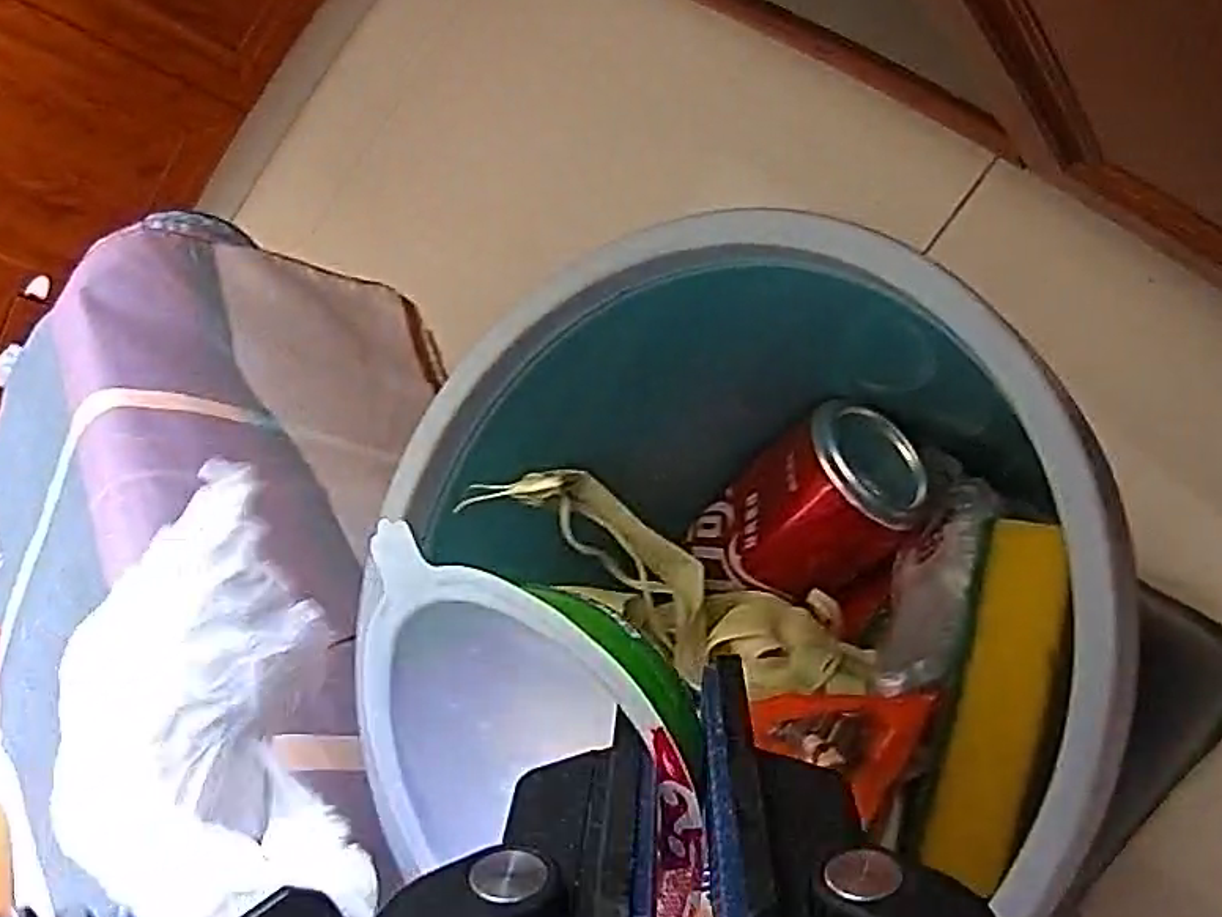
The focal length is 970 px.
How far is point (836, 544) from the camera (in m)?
0.339
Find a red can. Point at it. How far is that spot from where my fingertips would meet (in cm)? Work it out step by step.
Where the fingertips would meet: at (687, 715), depth ≈ 12.9 cm
Red can: at (827, 501), depth ≈ 33.2 cm
Forward = object depth − fingertip depth = 33.2 − 12.9 = 20.3 cm
Right of the fingertips ≈ 5.0 cm
Down from the fingertips ≈ -1.8 cm
Straight-line distance = √(forward² + right² + down²) = √(20.3² + 5.0² + (-1.8)²) = 21.0 cm
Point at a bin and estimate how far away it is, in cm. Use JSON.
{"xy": [670, 352], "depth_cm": 31.2}
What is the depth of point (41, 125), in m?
1.115
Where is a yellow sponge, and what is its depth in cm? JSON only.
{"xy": [1019, 623], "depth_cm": 26.1}
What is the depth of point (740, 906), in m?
0.081
